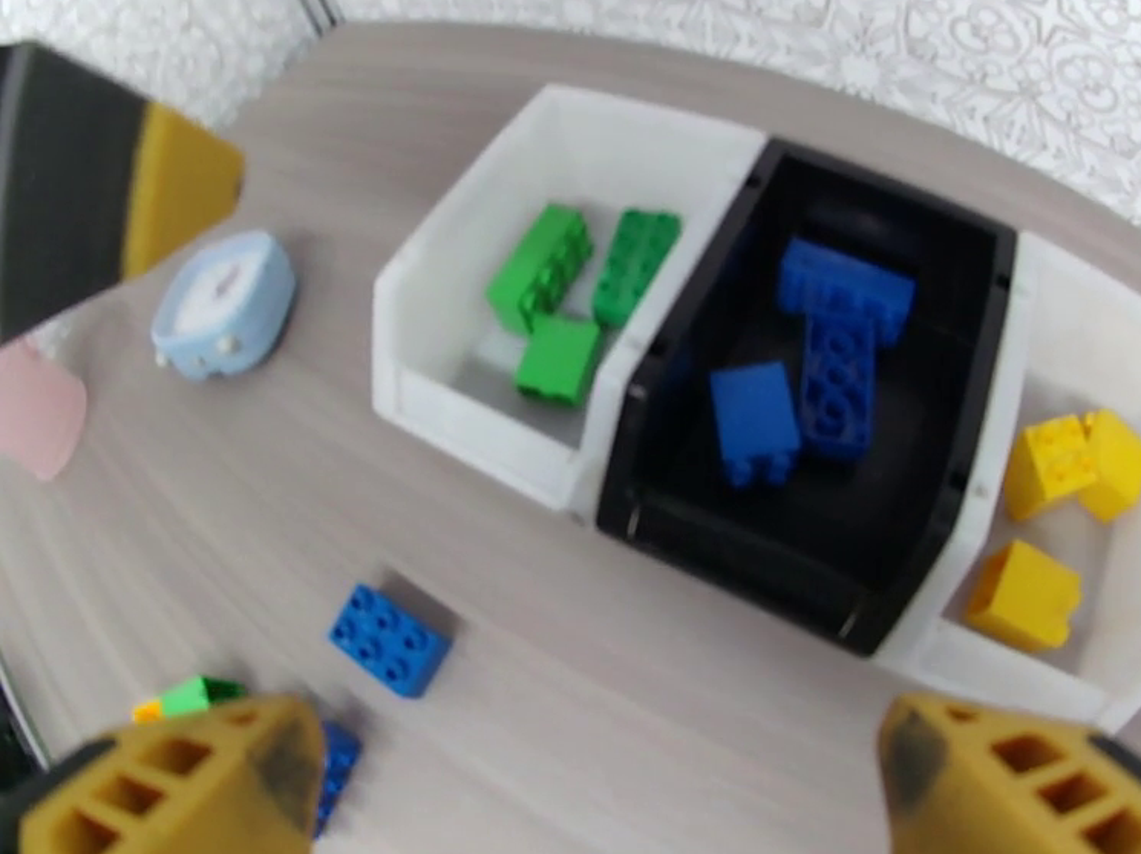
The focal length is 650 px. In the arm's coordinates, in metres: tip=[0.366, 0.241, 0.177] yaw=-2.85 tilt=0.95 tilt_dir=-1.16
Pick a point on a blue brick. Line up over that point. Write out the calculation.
Blue brick: pixel (380, 635)
Where the gripper would land: (685, 729)
Offset right in the picture ≈ -0.128 m
Offset up in the picture ≈ 0.037 m
Picture right, in the arm's axes = (cos(yaw), sin(yaw)) = (cos(-2.85), sin(-2.85)) = (-0.958, -0.287)
Picture up, in the arm's axes = (-sin(yaw), cos(yaw)) = (0.287, -0.958)
Move = offset right × picture right + offset up × picture up = -0.128 × (-0.958, -0.287) + 0.037 × (0.287, -0.958) = (0.133, 0.001) m
Goal = tip + move = (0.366, 0.241) + (0.133, 0.001) = (0.499, 0.242) m
Distance to move = √(0.133² + 0.001²) = 0.133 m
Lined up already (within 0.02 m)? 0.133 ≥ 0.02, so no
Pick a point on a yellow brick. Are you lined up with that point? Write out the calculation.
Yellow brick: pixel (1026, 597)
Where the gripper would land: (685, 729)
Offset right in the picture ≈ 0.141 m
Offset up in the picture ≈ 0.033 m
Picture right, in the arm's axes = (cos(yaw), sin(yaw)) = (cos(-2.85), sin(-2.85)) = (-0.958, -0.287)
Picture up, in the arm's axes = (-sin(yaw), cos(yaw)) = (0.287, -0.958)
Move = offset right × picture right + offset up × picture up = 0.141 × (-0.958, -0.287) + 0.033 × (0.287, -0.958) = (-0.126, -0.072) m
Goal = tip + move = (0.366, 0.241) + (-0.126, -0.072) = (0.240, 0.169) m
Distance to move = √((-0.126)² + (-0.072)²) = 0.145 m
Lined up (within 0.02 m)? 0.145 ≥ 0.02, so no
